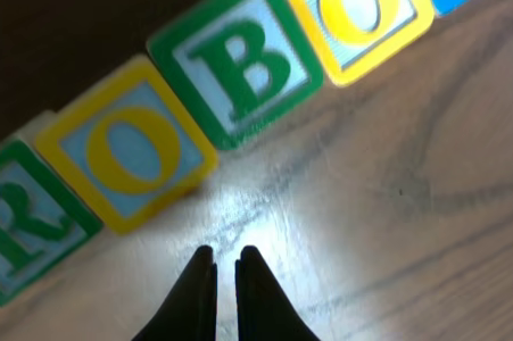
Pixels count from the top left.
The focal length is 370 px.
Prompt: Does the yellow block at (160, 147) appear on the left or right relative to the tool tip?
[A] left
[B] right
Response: A

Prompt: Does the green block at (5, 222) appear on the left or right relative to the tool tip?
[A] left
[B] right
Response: A

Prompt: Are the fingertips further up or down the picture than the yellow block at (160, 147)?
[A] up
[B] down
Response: B

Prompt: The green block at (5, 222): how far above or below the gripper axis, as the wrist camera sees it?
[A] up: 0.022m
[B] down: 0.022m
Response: A

